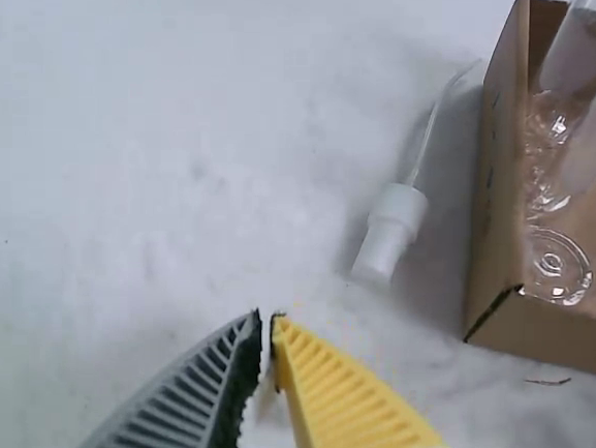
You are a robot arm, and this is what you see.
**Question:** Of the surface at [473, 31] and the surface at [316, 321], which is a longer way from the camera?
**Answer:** the surface at [473, 31]

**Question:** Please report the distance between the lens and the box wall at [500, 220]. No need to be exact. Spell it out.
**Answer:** six inches

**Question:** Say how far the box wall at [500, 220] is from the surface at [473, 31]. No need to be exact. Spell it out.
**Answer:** six inches

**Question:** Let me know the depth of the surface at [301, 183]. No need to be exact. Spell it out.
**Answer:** nine inches

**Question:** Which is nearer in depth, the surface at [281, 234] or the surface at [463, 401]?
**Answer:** the surface at [463, 401]

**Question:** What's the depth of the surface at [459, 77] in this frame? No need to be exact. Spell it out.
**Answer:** ten inches

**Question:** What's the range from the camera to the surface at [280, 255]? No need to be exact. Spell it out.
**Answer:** eight inches

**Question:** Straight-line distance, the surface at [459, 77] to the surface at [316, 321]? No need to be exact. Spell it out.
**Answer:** six inches

